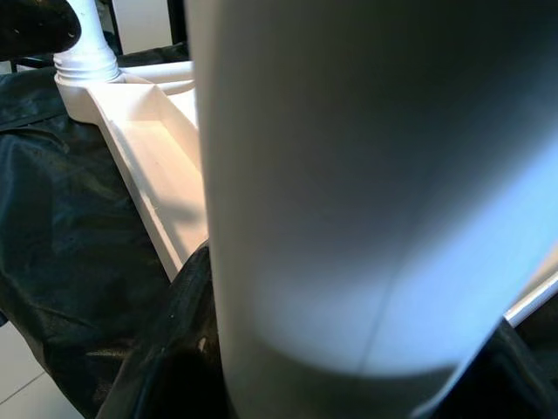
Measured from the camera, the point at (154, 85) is 28.6 centimeters away.
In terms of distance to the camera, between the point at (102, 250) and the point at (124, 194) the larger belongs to the point at (124, 194).
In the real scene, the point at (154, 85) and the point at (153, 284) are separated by 18.1 centimeters, point to point.
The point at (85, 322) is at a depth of 15.2 centimeters.
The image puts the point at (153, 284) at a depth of 17.2 centimeters.
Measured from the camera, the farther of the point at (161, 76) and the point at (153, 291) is the point at (161, 76).
